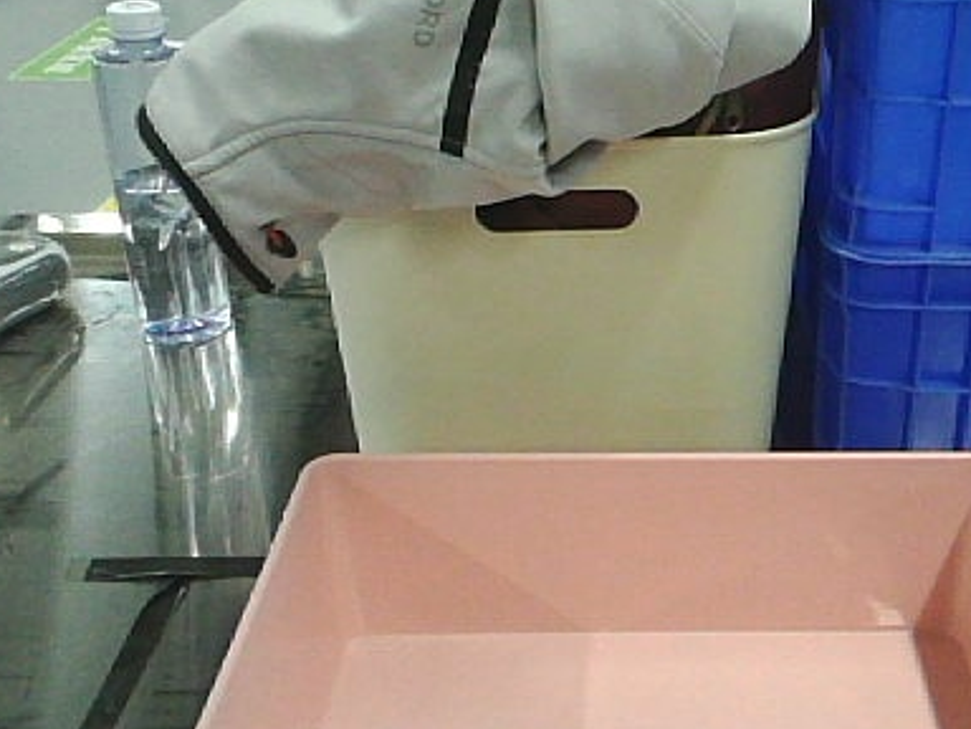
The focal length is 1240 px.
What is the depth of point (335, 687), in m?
0.576
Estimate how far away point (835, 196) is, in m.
0.644
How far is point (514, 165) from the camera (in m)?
0.481
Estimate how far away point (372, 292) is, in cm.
60.9
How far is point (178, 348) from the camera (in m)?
0.864
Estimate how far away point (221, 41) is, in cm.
49.1
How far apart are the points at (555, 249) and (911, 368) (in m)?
0.199
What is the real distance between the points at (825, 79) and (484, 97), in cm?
21.0
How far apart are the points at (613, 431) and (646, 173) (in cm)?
14.6
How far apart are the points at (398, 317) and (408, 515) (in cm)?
9.7
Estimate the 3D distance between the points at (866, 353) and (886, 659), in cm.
15.5
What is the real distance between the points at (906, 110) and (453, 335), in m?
0.246
